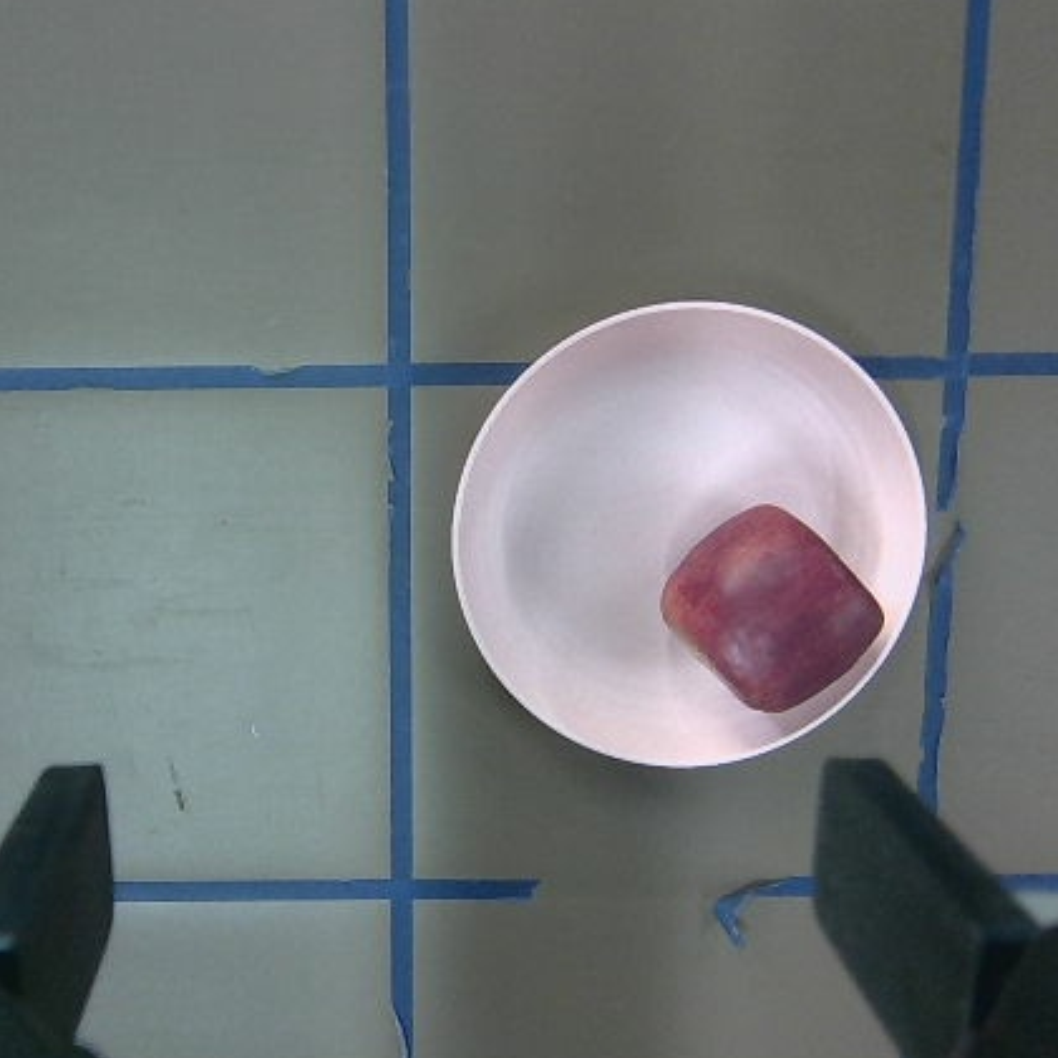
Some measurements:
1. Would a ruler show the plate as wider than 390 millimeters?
No.
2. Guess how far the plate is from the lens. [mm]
514
